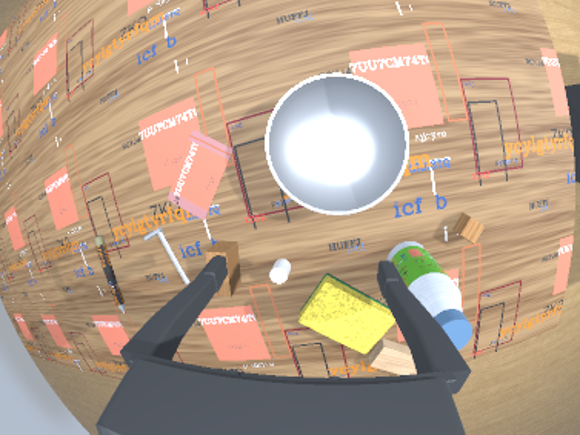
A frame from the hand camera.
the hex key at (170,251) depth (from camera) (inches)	12
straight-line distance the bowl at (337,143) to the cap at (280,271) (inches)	5
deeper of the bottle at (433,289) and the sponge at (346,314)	sponge
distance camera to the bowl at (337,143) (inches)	10
